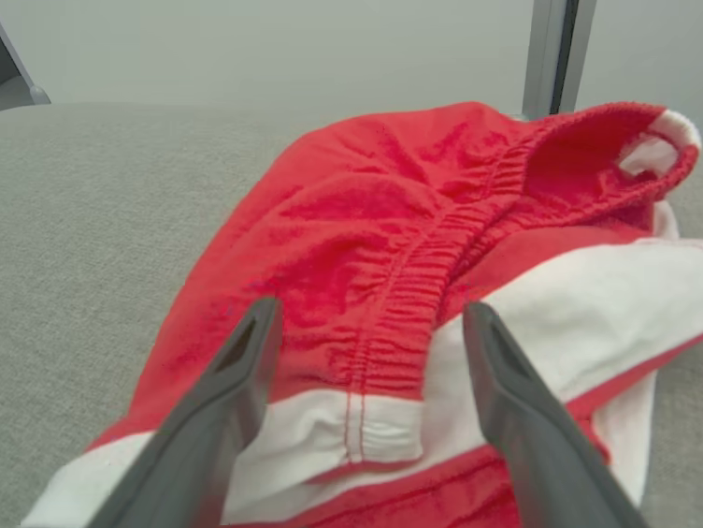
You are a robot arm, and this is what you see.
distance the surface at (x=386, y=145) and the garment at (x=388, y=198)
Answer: Best guess: 5.0 centimetres.
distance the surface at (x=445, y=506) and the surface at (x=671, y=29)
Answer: Best guess: 57.0 centimetres.
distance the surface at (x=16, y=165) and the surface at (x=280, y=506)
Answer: Best guess: 36.7 centimetres.
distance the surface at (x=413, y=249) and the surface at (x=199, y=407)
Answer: Best guess: 7.7 centimetres.
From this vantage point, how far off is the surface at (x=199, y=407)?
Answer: 7.6 centimetres, roughly.
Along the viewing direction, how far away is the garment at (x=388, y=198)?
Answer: Its depth is about 15.2 centimetres.
